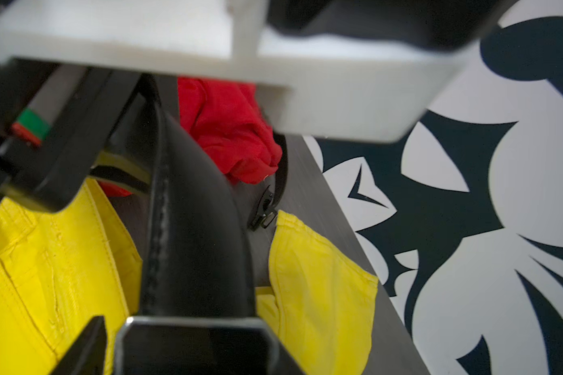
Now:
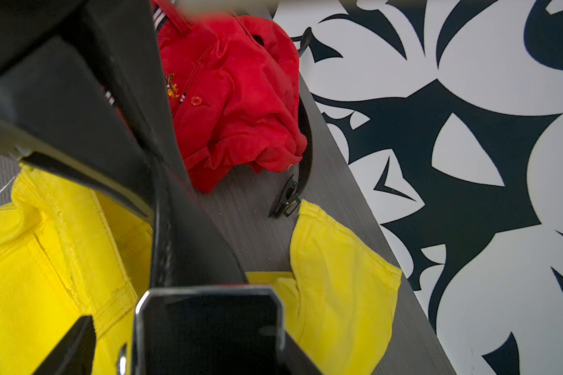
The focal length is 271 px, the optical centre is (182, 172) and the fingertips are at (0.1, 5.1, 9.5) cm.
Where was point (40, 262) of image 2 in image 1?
[4, 292]
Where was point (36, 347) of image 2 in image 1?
out of view
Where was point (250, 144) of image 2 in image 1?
[224, 155]
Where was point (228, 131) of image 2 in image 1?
[201, 142]
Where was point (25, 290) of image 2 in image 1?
out of view
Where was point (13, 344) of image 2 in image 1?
out of view
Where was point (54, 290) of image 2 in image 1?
[19, 325]
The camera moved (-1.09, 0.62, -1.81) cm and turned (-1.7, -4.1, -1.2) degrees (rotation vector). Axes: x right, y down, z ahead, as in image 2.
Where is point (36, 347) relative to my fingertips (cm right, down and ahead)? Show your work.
In image 1: out of view, so can't triangulate
Estimated depth ≈ 22.7 cm
Right of the camera ≈ -12.2 cm
Down from the camera ≈ 13.7 cm
From the fingertips = (right, down, depth) − fingertips = (-12.2, 13.7, 22.7) − (0.1, 5.1, 9.5) = (-12.3, 8.6, 13.2) cm
Between the fingers? no
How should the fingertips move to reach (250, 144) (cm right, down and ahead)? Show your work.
In image 1: (224, 155)
Lens distortion: small
Corrected for the turn = (224, 155) rotated by (1.7, 4.1, 1.2) degrees = (245, 148)
Shift in x = 245 − 250 = -5 px, too small to triangulate
Estimated depth ≈ 33.7 cm
Right of the camera ≈ 8.5 cm
Down from the camera ≈ -3.3 cm
From the fingertips = (right, down, depth) − fingertips = (8.5, -3.3, 33.7) − (0.1, 5.1, 9.5) = (8.4, -8.4, 24.2) cm
Between the fingers? no
